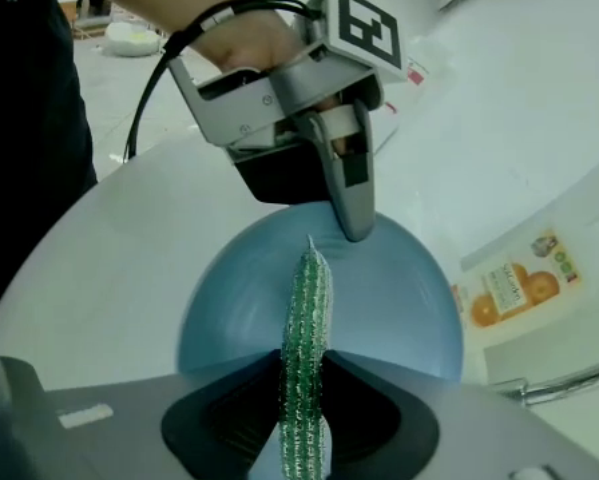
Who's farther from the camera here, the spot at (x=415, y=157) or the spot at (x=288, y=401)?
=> the spot at (x=415, y=157)
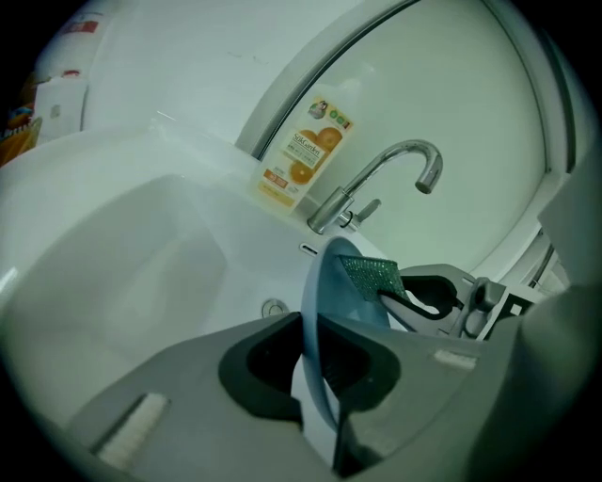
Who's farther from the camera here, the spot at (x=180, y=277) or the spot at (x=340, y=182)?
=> the spot at (x=340, y=182)
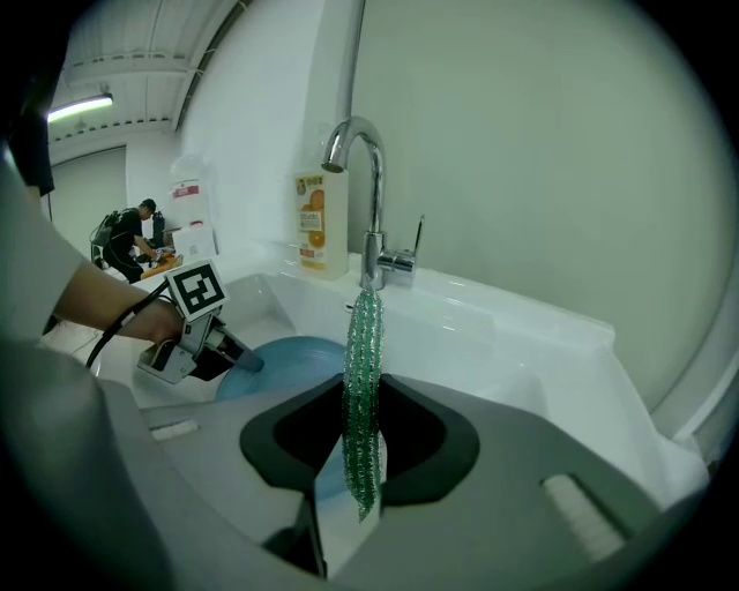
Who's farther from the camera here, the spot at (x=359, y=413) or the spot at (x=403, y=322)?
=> the spot at (x=403, y=322)
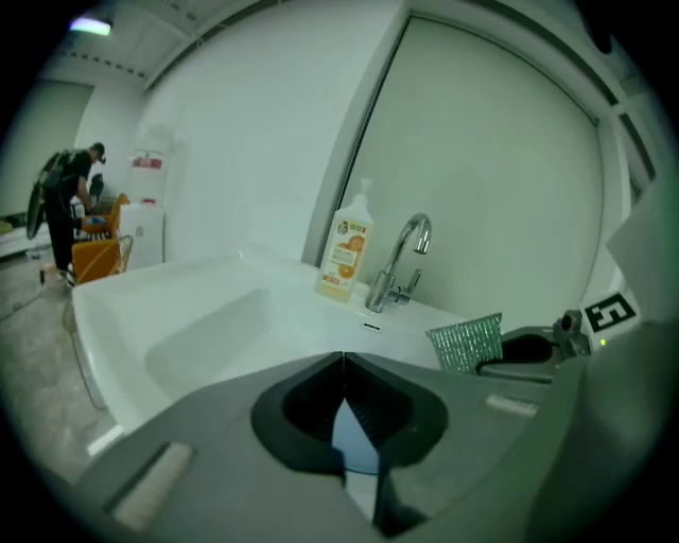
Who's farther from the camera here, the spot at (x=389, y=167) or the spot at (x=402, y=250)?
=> the spot at (x=389, y=167)
